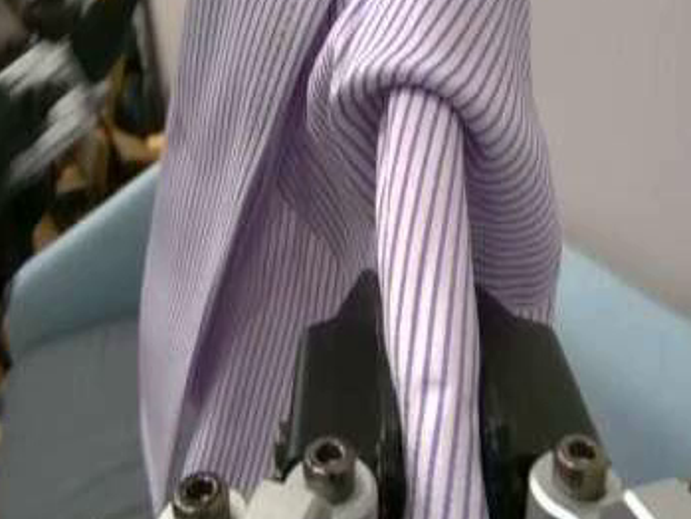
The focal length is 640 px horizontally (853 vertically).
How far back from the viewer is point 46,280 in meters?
1.485

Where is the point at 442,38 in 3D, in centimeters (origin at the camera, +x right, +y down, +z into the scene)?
(2.0, -3.3, 13.2)

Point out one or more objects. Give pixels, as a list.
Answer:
- striped cloth (428, 500)

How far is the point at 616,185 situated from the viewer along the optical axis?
25.65 inches

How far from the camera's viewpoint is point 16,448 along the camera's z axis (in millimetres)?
1182

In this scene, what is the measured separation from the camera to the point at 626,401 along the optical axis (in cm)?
56.9

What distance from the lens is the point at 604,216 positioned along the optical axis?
0.675 m

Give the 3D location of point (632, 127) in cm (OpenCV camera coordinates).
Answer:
(27.6, -9.4, 62.0)

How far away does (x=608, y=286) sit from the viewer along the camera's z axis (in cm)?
66.1

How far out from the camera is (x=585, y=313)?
65.1 cm

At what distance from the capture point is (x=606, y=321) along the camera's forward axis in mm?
628
